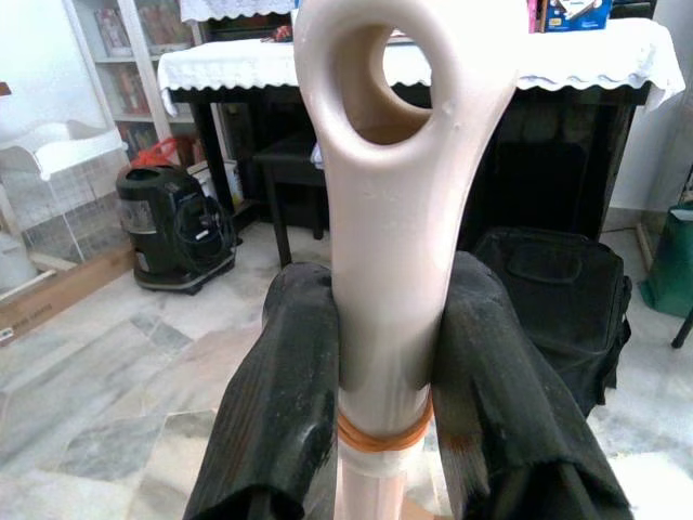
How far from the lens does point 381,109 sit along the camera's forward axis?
0.222 feet

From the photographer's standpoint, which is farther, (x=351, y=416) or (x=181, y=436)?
(x=181, y=436)

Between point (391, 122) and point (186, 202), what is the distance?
1358 millimetres

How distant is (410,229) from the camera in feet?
0.221

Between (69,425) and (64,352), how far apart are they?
0.281 m

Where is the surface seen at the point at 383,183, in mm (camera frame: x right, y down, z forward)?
(5, -11, 64)

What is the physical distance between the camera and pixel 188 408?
40.30 inches

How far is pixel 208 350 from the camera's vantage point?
118.2 centimetres

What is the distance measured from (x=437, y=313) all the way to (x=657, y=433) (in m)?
1.068

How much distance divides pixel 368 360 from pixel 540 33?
1.125m

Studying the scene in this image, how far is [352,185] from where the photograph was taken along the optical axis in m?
0.066

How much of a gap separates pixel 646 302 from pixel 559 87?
2.167ft

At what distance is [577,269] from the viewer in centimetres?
102.5

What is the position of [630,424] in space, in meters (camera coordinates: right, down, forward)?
(0.584, 0.345, 0.907)

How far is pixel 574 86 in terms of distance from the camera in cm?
94.0

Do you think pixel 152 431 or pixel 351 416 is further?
pixel 152 431

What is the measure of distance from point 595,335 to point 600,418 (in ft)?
0.715

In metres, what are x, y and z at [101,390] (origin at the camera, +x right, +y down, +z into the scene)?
(-0.610, 0.330, 1.089)

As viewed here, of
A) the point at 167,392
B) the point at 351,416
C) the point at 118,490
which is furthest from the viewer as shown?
the point at 167,392

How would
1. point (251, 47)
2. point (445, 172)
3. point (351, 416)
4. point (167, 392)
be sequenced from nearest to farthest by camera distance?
point (445, 172) < point (351, 416) < point (167, 392) < point (251, 47)

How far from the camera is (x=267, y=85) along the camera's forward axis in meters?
1.245

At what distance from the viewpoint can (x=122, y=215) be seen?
54.30 inches
